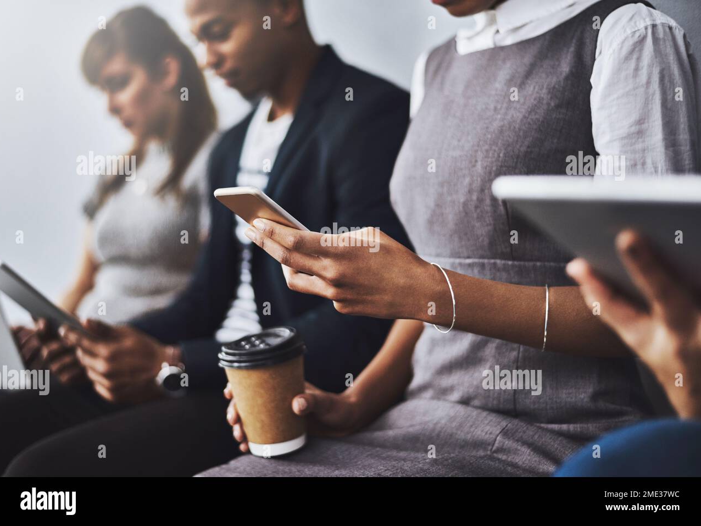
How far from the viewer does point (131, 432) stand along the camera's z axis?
114 cm

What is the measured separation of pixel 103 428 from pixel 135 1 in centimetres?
120

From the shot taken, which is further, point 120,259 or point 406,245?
point 120,259

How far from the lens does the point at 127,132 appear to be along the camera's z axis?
182 centimetres

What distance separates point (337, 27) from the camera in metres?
1.43

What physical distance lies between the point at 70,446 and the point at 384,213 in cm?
69

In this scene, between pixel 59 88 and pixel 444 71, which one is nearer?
pixel 444 71

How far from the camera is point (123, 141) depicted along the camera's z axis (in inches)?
72.2

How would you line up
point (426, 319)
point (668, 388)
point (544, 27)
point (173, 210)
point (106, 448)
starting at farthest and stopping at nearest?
point (173, 210) → point (106, 448) → point (544, 27) → point (426, 319) → point (668, 388)

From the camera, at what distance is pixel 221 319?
1.48 meters

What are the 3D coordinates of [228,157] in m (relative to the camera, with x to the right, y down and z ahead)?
(-0.28, -0.24, 1.49)

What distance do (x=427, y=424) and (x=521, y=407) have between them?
133 mm

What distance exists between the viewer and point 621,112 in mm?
815

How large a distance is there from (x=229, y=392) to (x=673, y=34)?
2.48 ft

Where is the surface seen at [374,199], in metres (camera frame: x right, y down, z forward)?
(0.05, -0.12, 1.24)

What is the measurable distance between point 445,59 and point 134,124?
105cm

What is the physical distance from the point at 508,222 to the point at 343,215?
434 millimetres

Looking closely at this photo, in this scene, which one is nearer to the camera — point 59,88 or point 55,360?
point 55,360

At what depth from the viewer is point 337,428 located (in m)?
0.99

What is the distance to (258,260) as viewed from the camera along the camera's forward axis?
4.48 ft

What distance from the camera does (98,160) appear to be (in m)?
1.87

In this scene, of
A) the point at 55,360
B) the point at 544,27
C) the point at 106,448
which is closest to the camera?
the point at 544,27

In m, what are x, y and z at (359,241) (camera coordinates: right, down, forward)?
(0.01, -0.02, 0.74)
